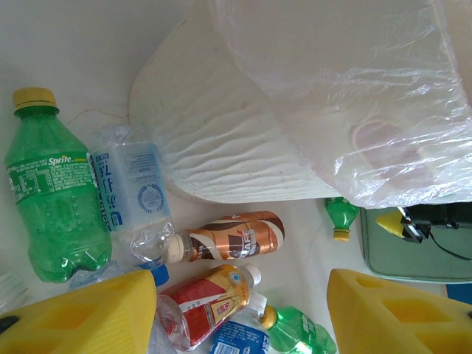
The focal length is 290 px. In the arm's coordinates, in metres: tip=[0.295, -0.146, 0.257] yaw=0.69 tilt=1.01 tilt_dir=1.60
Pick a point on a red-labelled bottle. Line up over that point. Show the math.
Red-labelled bottle: pixel (203, 301)
Going straight down, the gripper lands at: (71, 271)
Error right in the image: about 0.126 m
Error up in the image: about -0.033 m
Image right, in the arm's axes = (cos(yaw), sin(yaw)) = (cos(0.69), sin(0.69)) = (0.771, 0.637)
Image up, in the arm's axes = (-sin(yaw), cos(yaw)) = (-0.637, 0.771)
Move = error right * image right + error up * image up = 0.126 * (0.771, 0.637) + (-0.033) * (-0.637, 0.771) = (0.118, 0.055) m
Target = tip + move = (0.295, -0.146) + (0.118, 0.055) = (0.413, -0.091) m
Distance to move = sqrt(0.118^2 + 0.055^2) = 0.130 m
Lined up before moving (within 0.02 m)? 0.130 >= 0.02, so no
